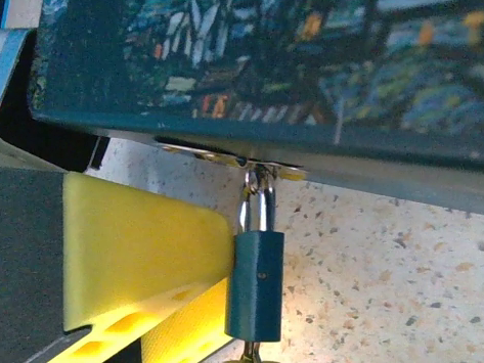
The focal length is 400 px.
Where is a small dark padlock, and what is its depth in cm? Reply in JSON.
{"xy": [258, 286], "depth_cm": 9.0}
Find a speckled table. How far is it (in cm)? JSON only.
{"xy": [452, 293], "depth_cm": 10.3}
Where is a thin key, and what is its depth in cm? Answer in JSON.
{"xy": [251, 357], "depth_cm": 9.2}
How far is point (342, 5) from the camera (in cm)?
5.0
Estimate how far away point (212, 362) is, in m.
0.166
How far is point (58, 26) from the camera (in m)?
0.109
